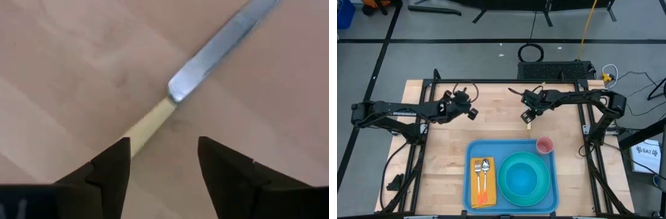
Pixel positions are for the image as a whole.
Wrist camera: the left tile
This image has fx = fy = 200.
[request] The gripper must shift which way to line up with the knife near 204,61, left or right?
[reply] Right
[request] how far forward must the claw go to be level with the knife near 204,61
[reply] 45mm
